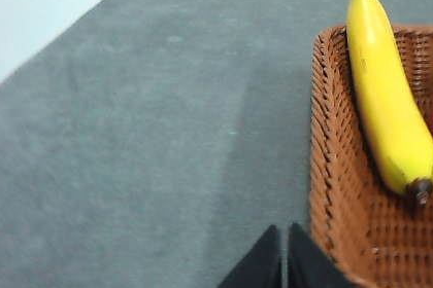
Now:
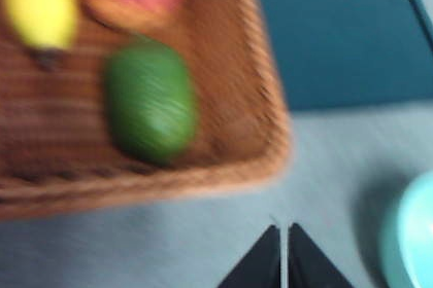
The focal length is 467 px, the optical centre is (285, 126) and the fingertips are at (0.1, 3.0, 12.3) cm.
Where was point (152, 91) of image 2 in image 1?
out of view
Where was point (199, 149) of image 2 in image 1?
out of view
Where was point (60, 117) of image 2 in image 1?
[432, 267]
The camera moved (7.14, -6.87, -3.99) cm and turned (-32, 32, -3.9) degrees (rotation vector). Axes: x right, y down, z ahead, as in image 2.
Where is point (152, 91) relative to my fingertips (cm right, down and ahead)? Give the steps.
Match in image 1: out of view, so can't triangulate
Estimated depth: about 27.5 cm
Right of the camera = (x - centre x) * depth / focal length = (152 - 285) * 27.5 / 467 = -7.8 cm
Down from the camera = (y - centre y) * depth / focal length = (91 - 126) * 27.5 / 467 = -2.1 cm
From the fingertips = (right, down, depth) - fingertips = (-7.8, -2.1, 27.5) - (0.1, 3.0, 12.3) = (-7.9, -5.1, 15.2) cm
Between the fingers? no
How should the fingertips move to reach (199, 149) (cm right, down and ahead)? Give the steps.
Match in image 1: out of view, so can't triangulate
Estimated depth: about 33.5 cm
Right of the camera = (x - centre x) * depth / focal length = (199 - 285) * 33.5 / 467 = -6.2 cm
Down from the camera = (y - centre y) * depth / focal length = (149 - 126) * 33.5 / 467 = 1.6 cm
From the fingertips = (right, down, depth) - fingertips = (-6.2, 1.6, 33.5) - (0.1, 3.0, 12.3) = (-6.3, -1.4, 21.2) cm
Between the fingers? no
